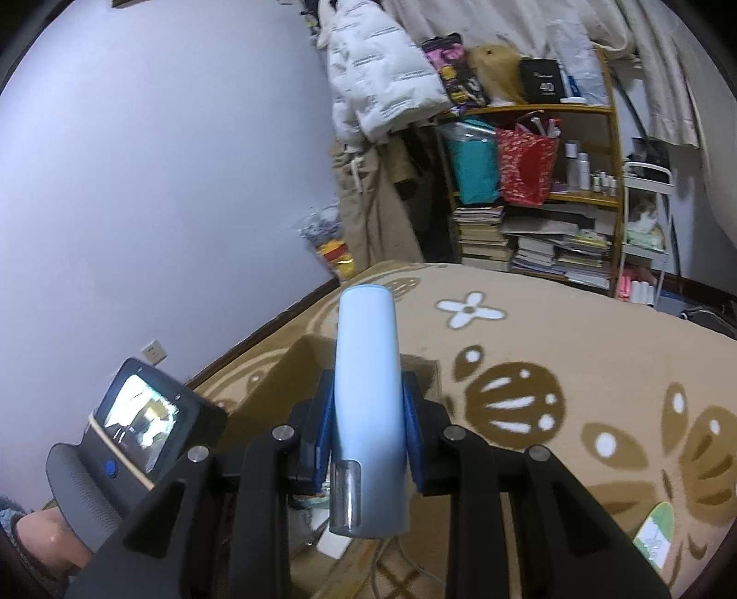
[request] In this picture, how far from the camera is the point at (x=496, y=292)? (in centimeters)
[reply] 43.6 centimetres.
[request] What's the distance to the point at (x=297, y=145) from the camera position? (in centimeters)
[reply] 114.7 centimetres.
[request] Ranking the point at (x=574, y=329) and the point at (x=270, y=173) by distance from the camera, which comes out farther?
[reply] The point at (x=270, y=173).
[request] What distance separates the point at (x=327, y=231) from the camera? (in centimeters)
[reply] 121.0 centimetres.
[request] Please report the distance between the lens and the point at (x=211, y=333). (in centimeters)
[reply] 110.7 centimetres.
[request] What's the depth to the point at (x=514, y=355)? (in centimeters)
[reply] 31.6 centimetres.
